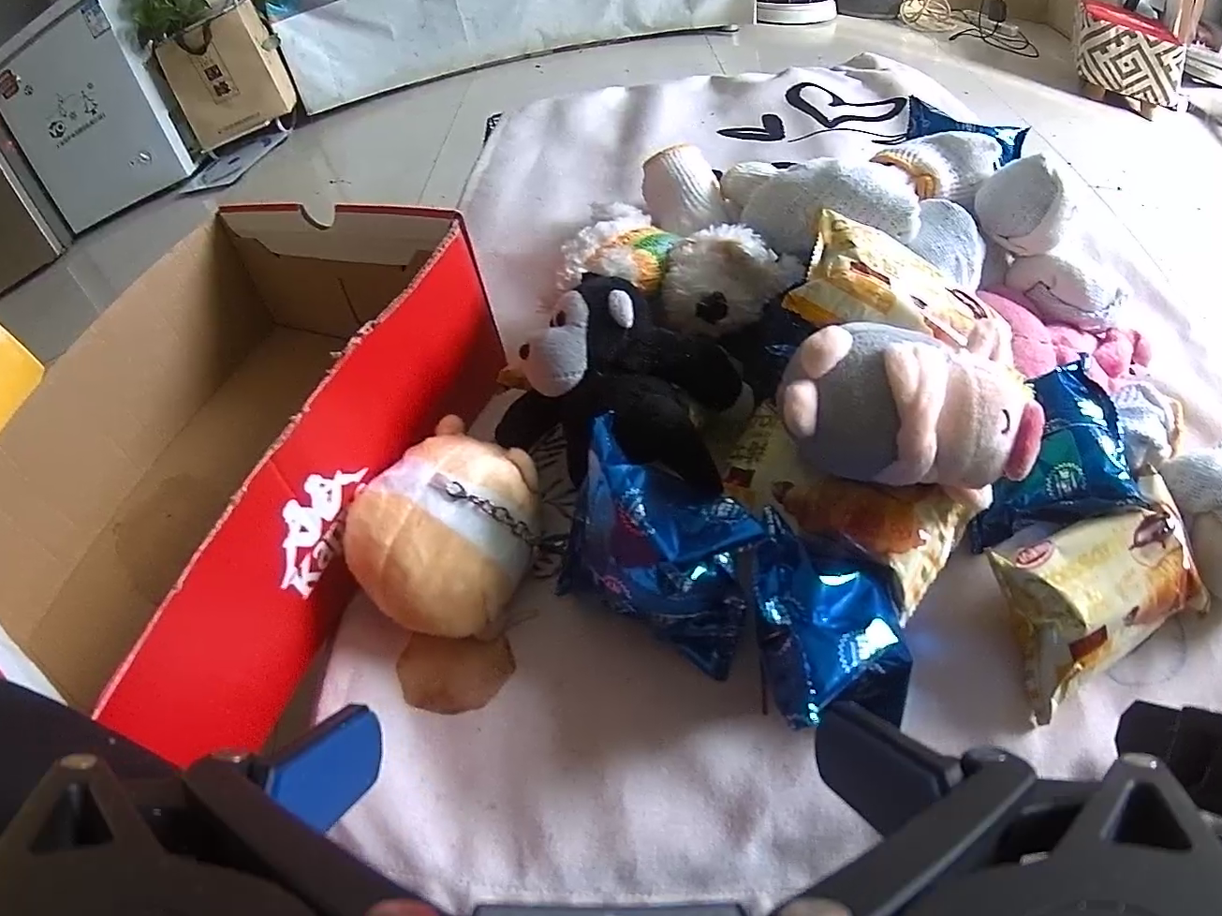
The estimated width of the orange round plush located at (443, 543) is 0.08 m.
Checking the grey-pink pig plush located at (902, 412) against the open red cardboard box, the one with less depth is the grey-pink pig plush.
Looking through the camera, the orange round plush located at (443, 543) is about 0.29 m away.
The segment joining the open red cardboard box located at (264, 593) and the pale mat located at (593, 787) has a length of 0.16 m.
